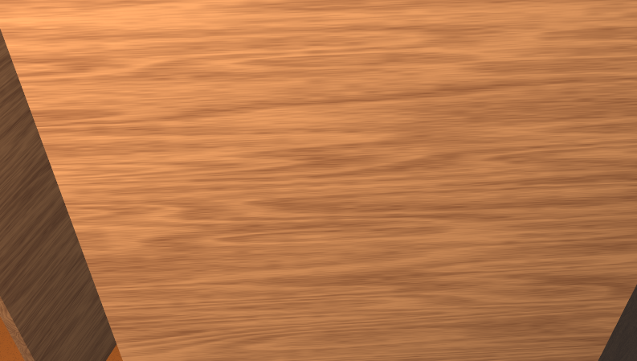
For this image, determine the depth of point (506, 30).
roughly 9.1 inches
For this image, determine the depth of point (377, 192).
roughly 11.0 inches
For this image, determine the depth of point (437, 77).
roughly 9.5 inches
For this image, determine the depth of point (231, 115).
roughly 9.8 inches
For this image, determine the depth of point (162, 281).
roughly 12.3 inches
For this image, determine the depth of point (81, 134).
roughly 9.9 inches
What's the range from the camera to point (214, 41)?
roughly 8.9 inches
